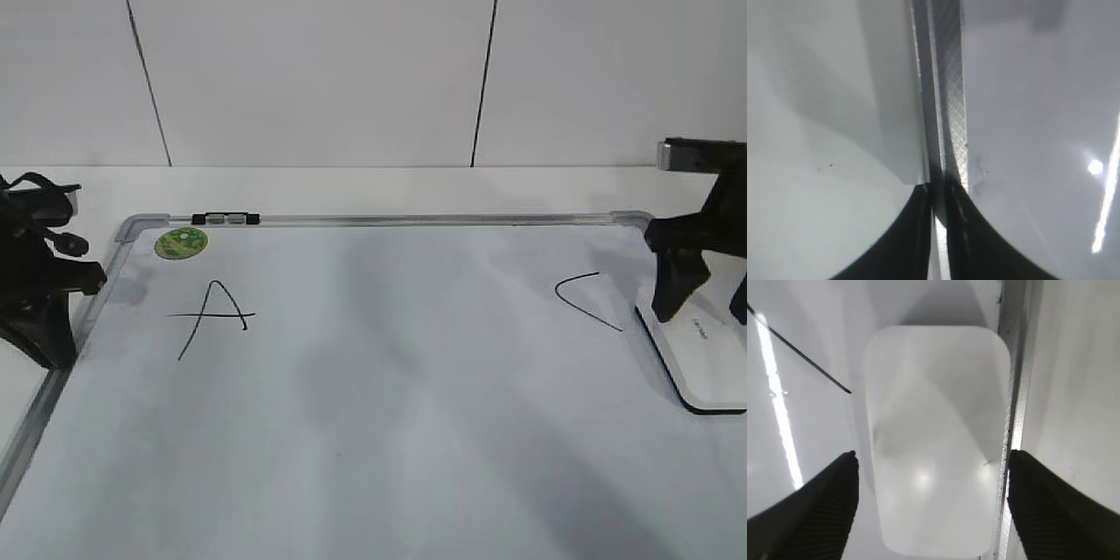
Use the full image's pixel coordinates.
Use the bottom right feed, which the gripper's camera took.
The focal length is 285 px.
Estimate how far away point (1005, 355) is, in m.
0.120
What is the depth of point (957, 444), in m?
0.139
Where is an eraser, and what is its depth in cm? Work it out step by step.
Position in the image: (937, 438)
Endpoints: (871, 439), (1002, 443)
Apparent size = √((1002 − 871)² + (443 − 439)²) = 131 px
Real size ≈ 6.4 cm
Depth = focal length × real size / apparent size = 285 × 6.4 / 131 = 13.9 cm
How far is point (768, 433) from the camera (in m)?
0.175
